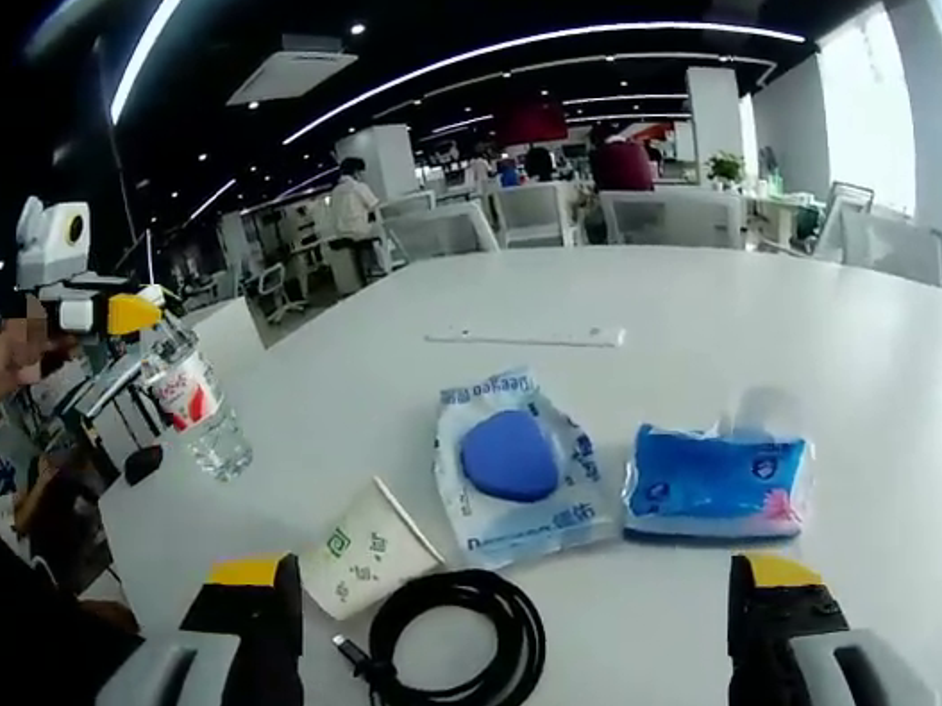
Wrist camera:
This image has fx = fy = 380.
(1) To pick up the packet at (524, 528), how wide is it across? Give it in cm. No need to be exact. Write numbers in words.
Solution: Fourteen centimetres
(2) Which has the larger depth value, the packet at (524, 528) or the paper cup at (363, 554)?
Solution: The packet
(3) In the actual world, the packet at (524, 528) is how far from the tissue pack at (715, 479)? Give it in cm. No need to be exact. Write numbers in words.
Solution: Fourteen centimetres
